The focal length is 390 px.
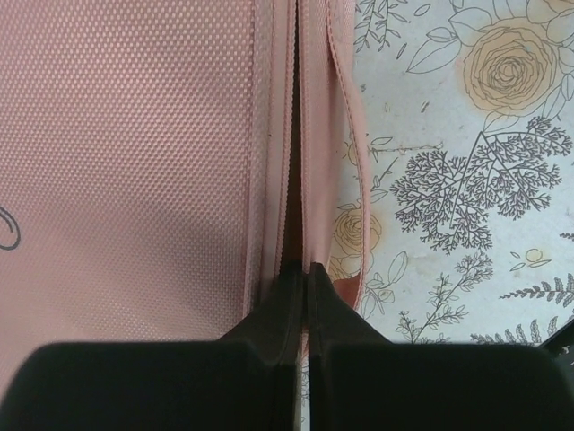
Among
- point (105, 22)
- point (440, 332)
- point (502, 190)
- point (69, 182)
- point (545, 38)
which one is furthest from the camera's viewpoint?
point (440, 332)

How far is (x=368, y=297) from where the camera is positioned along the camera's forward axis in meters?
0.219

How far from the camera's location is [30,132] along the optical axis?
0.120 m

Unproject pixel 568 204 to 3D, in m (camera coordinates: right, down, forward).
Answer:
(0.133, -0.005, 0.172)

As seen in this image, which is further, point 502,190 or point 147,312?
point 502,190

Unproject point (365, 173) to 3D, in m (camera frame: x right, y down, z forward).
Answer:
(0.040, -0.021, 0.195)

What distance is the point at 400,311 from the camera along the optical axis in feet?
0.707

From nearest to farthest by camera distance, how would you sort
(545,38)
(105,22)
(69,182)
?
(105,22) < (69,182) < (545,38)

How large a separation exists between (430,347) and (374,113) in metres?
0.173

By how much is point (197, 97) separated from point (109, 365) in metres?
0.082

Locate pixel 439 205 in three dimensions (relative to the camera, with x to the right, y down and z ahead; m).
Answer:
(0.078, -0.005, 0.192)

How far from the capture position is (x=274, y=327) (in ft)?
0.273

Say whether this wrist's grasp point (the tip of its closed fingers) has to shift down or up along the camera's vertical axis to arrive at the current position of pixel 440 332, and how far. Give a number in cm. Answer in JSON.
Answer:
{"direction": "down", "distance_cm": 4.6}

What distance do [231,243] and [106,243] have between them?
44 mm

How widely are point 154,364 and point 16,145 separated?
11.9 cm

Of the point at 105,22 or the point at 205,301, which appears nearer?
the point at 105,22

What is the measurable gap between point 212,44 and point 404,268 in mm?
156

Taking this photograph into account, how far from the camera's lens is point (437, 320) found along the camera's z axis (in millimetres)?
210

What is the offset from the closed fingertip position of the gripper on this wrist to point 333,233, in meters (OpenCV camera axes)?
(0.017, -0.011, 0.063)

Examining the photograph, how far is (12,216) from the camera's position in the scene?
135mm

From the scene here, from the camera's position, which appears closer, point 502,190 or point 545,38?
point 545,38

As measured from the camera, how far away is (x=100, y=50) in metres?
0.105

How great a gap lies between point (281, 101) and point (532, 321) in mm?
181

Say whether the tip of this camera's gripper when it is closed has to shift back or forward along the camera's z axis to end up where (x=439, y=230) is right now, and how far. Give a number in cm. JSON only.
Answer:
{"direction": "forward", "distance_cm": 4.7}

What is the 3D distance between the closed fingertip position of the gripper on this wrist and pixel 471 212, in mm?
96

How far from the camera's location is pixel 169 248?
0.122m

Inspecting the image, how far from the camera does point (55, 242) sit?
5.29 inches
